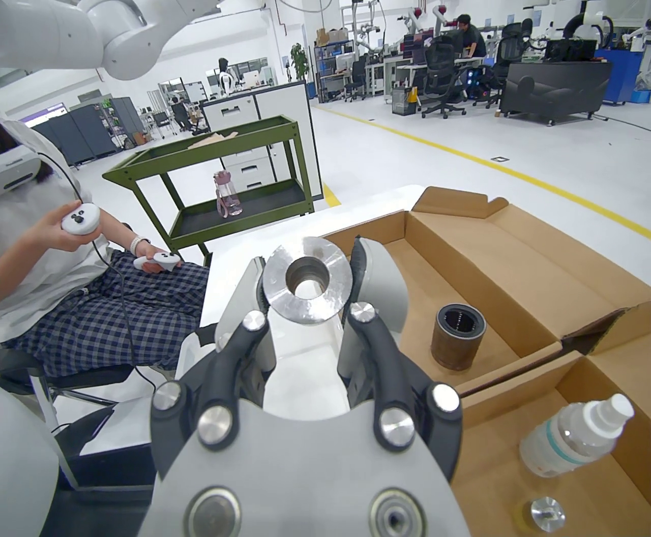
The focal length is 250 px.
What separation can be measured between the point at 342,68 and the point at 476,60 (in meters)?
2.846

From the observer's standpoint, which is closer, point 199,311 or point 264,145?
point 199,311

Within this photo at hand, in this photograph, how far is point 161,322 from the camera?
1.976ft

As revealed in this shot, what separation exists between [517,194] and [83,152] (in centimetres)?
690.3

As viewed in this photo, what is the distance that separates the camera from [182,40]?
503.3 centimetres

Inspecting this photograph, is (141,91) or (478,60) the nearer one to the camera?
(478,60)

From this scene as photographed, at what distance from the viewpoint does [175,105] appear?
5.065m

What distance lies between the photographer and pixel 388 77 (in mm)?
4654

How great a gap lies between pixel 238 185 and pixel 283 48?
17.609 feet

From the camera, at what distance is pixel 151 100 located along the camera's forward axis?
5363mm

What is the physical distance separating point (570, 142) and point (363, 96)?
4.545 meters

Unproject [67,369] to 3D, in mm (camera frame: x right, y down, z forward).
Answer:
(-593, 269, 549)

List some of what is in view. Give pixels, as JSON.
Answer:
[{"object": "central bore", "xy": [307, 288]}]

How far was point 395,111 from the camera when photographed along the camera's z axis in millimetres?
4321

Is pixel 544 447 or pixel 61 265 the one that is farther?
pixel 61 265

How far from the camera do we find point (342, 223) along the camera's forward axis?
2.005ft

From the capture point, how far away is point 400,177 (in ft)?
7.171

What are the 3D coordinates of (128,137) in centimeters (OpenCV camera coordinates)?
(-387.4, -252.8, 491.4)
